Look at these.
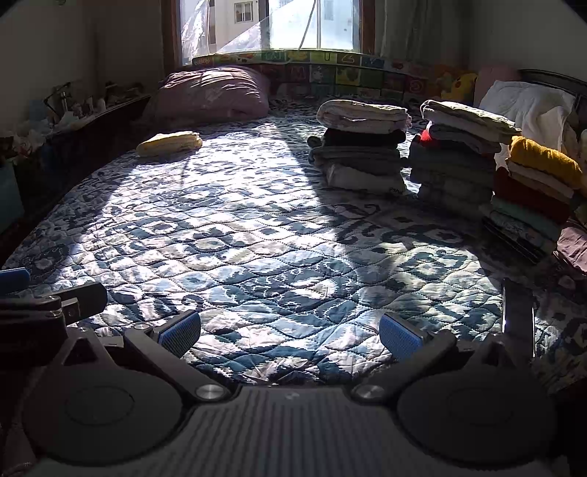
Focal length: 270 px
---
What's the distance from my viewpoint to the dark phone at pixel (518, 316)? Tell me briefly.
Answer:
Its depth is about 13.1 inches.
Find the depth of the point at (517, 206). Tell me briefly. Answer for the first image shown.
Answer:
Roughly 16.5 inches.
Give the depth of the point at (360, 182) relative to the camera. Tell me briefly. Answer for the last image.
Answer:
The point at (360, 182) sits about 25.4 inches away.
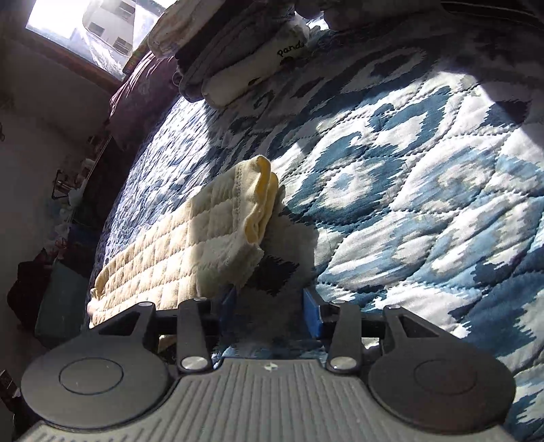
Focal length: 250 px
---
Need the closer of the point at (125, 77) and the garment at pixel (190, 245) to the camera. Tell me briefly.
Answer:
That's the garment at pixel (190, 245).
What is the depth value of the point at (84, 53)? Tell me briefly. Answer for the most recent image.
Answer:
That's 46.7 inches.
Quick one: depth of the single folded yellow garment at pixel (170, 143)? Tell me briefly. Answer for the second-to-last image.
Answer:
The depth is 38.0 inches.
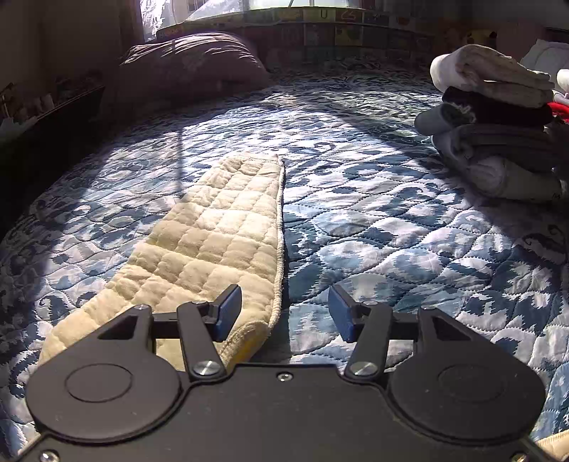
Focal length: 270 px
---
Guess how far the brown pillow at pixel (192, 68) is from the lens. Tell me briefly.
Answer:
Somewhere near 32.1 inches.
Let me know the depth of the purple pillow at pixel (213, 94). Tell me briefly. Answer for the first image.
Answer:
Somewhere near 49.2 inches.
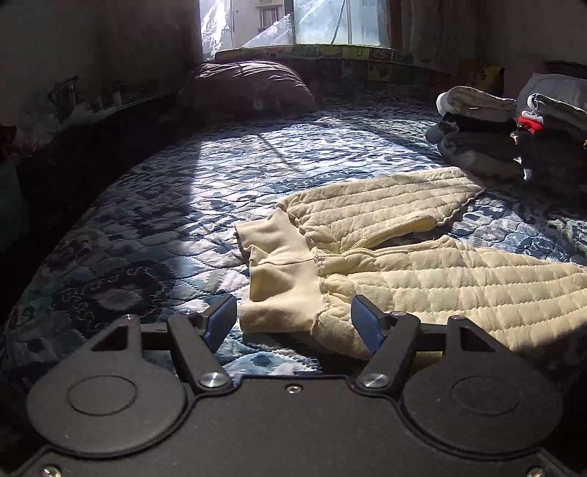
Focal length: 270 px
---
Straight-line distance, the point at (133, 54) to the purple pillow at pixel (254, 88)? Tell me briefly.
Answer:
About 47.9 inches, straight-line.
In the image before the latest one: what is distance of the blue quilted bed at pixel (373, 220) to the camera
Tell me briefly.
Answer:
Its depth is about 11.1 inches.
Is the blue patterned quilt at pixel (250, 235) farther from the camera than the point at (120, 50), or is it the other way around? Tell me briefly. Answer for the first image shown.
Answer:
That's the point at (120, 50).
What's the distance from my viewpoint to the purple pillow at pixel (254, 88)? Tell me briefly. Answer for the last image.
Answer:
Close to 45.1 inches.
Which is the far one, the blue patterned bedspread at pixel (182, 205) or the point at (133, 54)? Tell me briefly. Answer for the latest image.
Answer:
The more distant is the point at (133, 54).
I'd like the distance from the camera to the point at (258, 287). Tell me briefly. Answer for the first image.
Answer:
That's 16.6 inches.
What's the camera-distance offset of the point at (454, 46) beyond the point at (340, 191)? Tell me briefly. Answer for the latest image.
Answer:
The point at (454, 46) sits 37.3 inches further back.
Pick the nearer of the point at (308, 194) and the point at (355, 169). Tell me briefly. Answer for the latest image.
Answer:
The point at (308, 194).
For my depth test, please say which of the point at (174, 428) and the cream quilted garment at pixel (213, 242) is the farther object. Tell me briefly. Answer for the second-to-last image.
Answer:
My answer is the cream quilted garment at pixel (213, 242).
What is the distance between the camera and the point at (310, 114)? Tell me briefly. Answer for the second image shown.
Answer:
Close to 9.0 inches.
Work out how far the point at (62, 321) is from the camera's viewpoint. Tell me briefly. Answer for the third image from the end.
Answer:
40.3 inches or so.
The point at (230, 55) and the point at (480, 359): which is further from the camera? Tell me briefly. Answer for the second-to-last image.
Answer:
Farther: the point at (230, 55)
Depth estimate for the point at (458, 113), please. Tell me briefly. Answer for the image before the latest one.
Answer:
11.6 inches.
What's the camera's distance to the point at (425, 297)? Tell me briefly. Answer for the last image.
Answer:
The depth is 9.9 inches.
